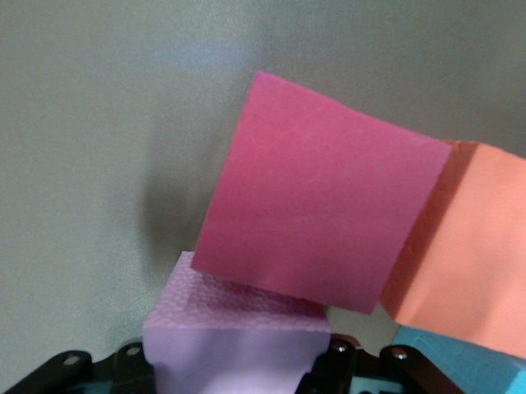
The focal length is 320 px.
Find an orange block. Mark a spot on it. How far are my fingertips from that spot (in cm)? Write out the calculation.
Where the fingertips would meet: pixel (243, 313), depth ≈ 16.4 cm
Orange block: pixel (468, 254), depth ≈ 10.0 cm
Ahead = object depth - fingertip depth = 10.0 - 16.4 = -6.4 cm
Right of the fingertips ≈ 7.6 cm
Down from the fingertips ≈ -4.2 cm
Total distance = √(ahead² + right² + down²) = √((-6.4)² + 7.6² + (-4.2)²) = 10.8 cm
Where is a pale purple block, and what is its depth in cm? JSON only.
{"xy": [239, 340], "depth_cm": 10.0}
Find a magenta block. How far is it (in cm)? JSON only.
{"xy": [316, 194], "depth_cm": 8.8}
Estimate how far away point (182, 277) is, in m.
0.128
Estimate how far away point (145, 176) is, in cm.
14.7
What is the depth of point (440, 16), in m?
0.138
